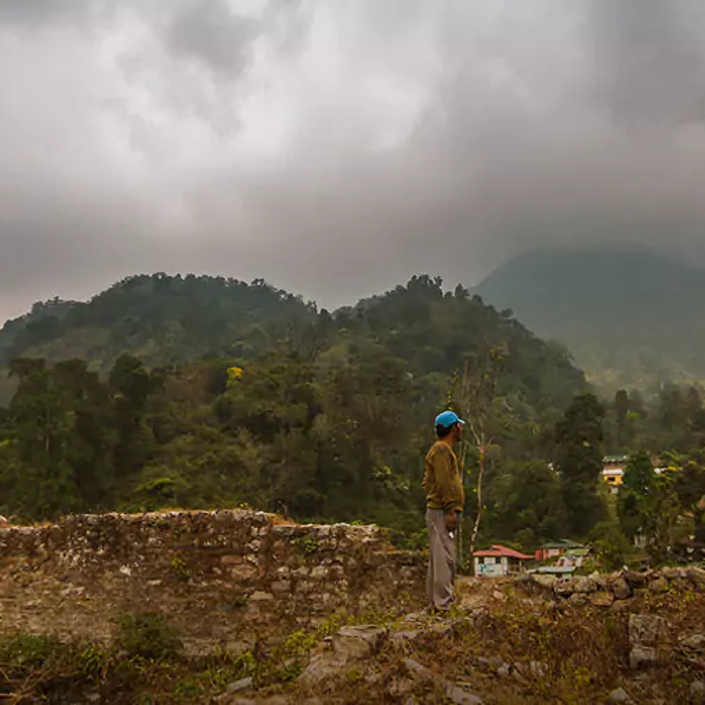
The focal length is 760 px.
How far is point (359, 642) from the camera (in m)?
5.020
